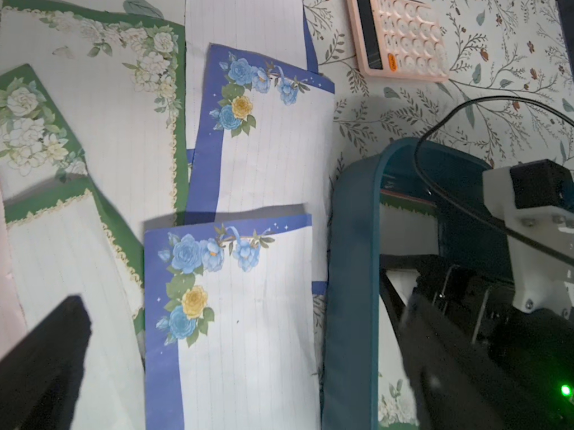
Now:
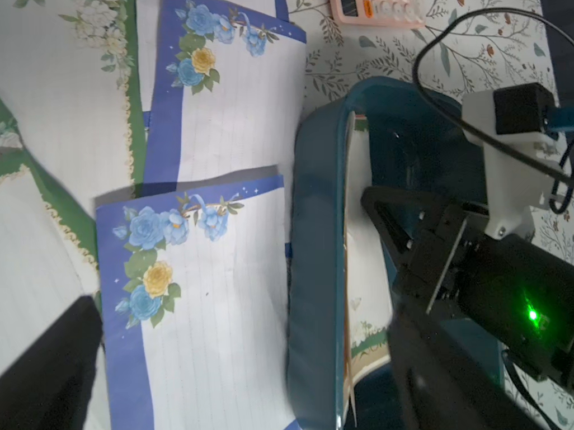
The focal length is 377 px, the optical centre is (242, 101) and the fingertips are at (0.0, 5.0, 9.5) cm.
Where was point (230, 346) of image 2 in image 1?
[258, 375]
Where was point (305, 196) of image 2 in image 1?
[343, 243]
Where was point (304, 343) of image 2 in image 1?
[340, 388]
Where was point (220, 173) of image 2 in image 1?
[253, 207]
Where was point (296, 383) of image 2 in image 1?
[332, 428]
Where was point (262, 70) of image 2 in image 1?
[293, 117]
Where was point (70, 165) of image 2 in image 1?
[124, 192]
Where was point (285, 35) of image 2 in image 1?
[315, 86]
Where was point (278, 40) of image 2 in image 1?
[309, 91]
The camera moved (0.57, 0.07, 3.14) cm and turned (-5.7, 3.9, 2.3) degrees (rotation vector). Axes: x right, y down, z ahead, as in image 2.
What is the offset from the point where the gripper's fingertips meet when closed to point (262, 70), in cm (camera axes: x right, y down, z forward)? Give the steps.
In image 1: (293, 117)
Lens distortion: small
With the camera's turn undone = (293, 117) rotated by (5.7, -3.9, -2.3) degrees = (267, 78)
Disparity in y = 78 - 70 = 8 px, too small to triangulate
Depth by eye: about 28.2 cm
Right of the camera: about 1.4 cm
Down from the camera: about -2.2 cm
From the fingertips = (right, down, depth) - fingertips = (1.4, -2.2, 28.2) - (0.0, 5.0, 9.5) = (1.4, -7.2, 18.7) cm
Between the fingers? no
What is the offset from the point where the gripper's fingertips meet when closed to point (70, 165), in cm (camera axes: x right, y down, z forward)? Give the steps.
In image 1: (124, 192)
Lens distortion: small
With the camera's turn undone = (124, 192) rotated by (5.7, -3.9, -2.3) degrees = (101, 160)
Disparity in x = 101 - 70 = 31 px
Pixels from centre = 101 - 242 = -141 px
Depth = (focal length * move right - pixels from centre * move ahead) / disparity = (377 * 0.57 - (-141) * 3.14) / 31 = (214.89 - (-442.74)) / 31 = 657.63 / 31 = 21.2 cm
Right of the camera: about -9.7 cm
Down from the camera: about 3.4 cm
From the fingertips = (right, down, depth) - fingertips = (-9.7, 3.4, 21.2) - (0.0, 5.0, 9.5) = (-9.7, -1.6, 11.7) cm
Between the fingers? no
